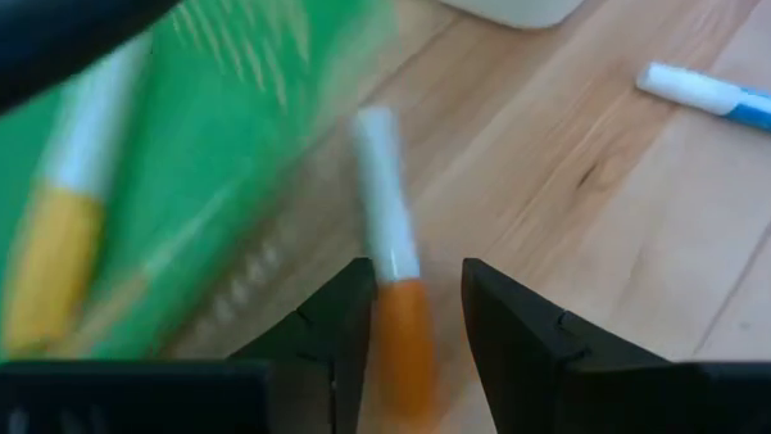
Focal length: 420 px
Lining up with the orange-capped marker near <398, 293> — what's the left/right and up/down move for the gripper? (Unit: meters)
0.006 m left, 0.002 m down.
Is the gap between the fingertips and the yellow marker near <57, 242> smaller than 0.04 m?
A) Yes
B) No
B) No
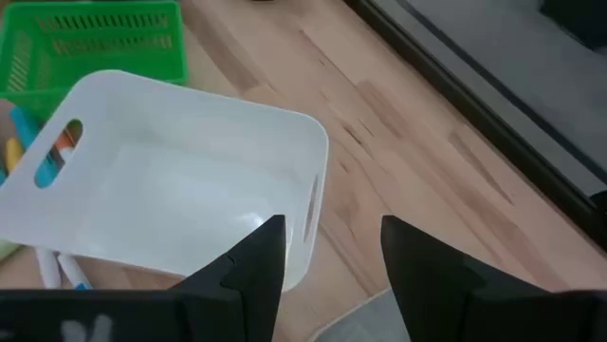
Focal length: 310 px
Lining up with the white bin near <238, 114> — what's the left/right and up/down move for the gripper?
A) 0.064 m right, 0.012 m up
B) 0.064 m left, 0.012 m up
B) 0.064 m left, 0.012 m up
